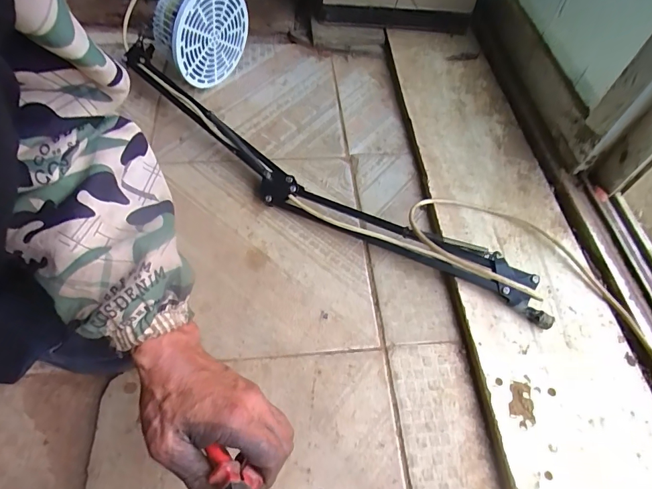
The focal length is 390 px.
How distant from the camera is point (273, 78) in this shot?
0.656 meters

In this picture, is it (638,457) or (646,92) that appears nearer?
(638,457)

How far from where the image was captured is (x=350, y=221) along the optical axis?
512mm

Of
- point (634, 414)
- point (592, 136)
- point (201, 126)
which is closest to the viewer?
point (634, 414)

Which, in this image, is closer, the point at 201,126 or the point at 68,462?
the point at 68,462

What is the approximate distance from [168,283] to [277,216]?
22.1cm

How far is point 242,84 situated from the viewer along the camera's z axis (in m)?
0.660

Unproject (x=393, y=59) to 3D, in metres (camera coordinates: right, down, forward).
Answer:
(0.105, -0.291, 0.619)

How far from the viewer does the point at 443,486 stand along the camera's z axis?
37.6 centimetres

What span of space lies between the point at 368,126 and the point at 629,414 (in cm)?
47.6

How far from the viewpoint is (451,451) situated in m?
0.393

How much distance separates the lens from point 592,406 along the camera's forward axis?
0.412 m

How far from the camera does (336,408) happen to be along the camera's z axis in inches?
16.16

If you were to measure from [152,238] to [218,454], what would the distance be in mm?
173

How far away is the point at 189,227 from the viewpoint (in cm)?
51.6

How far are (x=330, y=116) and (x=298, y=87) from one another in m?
0.074

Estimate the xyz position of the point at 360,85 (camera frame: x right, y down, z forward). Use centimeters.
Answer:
(5.5, -25.6, 63.4)

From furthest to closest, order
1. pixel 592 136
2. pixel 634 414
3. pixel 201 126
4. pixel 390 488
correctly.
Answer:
pixel 201 126 > pixel 592 136 > pixel 634 414 > pixel 390 488

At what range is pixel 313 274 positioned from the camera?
490 mm

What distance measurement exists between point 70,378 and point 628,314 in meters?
0.631

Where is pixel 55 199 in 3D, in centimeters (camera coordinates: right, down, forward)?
(-21.1, -3.5, 30.8)

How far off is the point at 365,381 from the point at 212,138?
0.396 meters

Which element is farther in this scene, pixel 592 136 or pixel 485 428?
pixel 592 136
